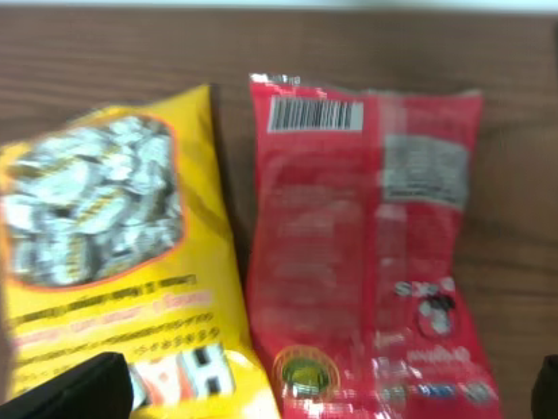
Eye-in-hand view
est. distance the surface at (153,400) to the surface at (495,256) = 166 mm
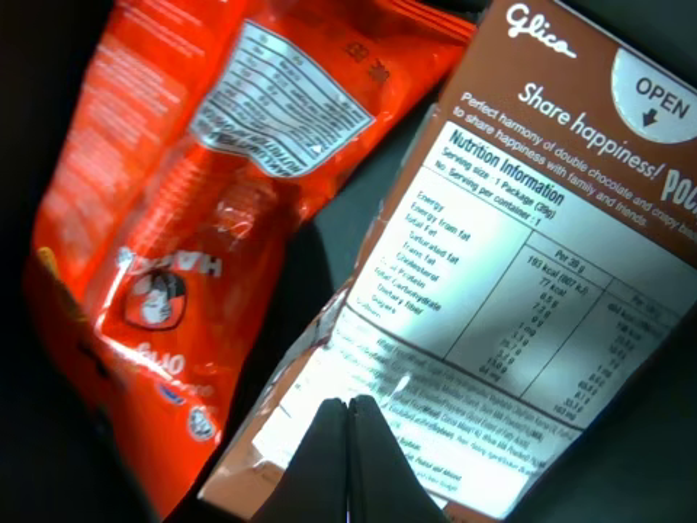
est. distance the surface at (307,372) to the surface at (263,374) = 47 mm
